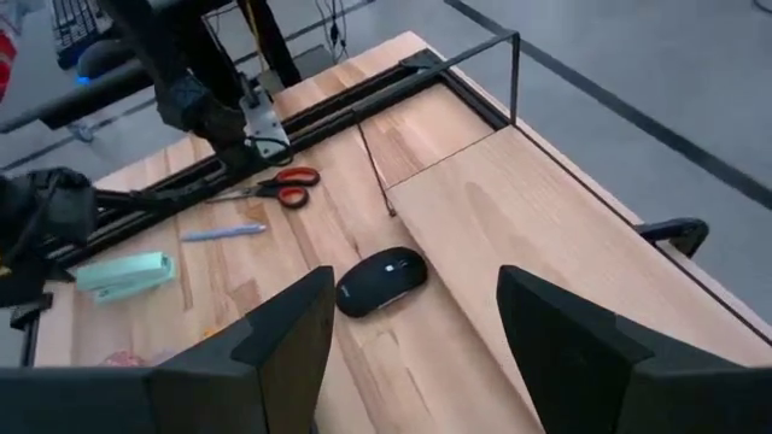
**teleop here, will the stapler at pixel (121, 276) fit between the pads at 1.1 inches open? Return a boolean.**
False

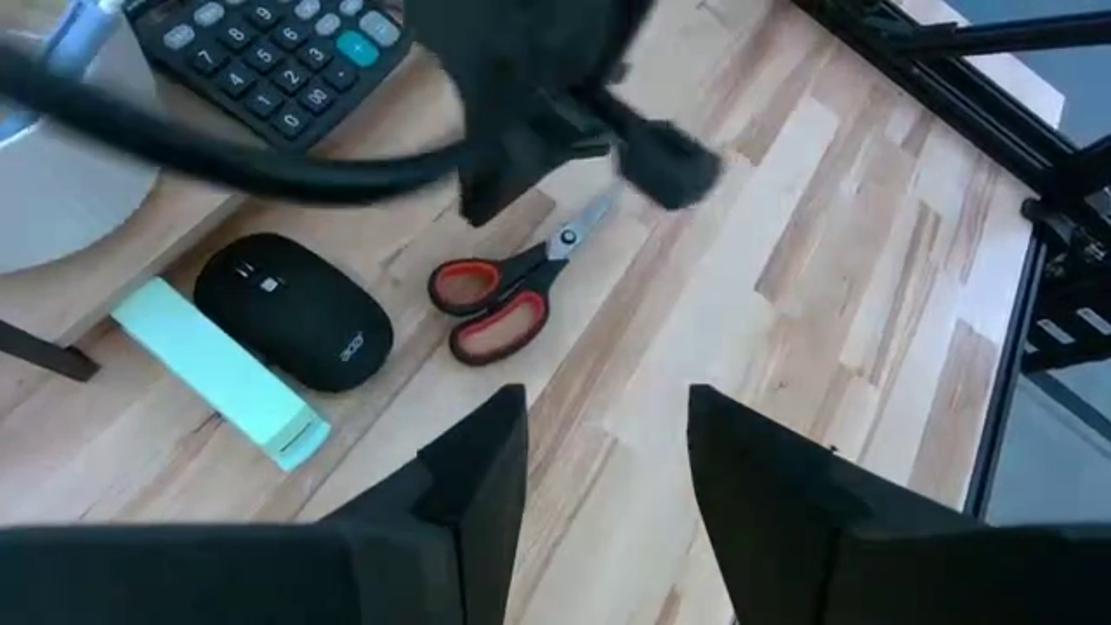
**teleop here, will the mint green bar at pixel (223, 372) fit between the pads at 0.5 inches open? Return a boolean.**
False

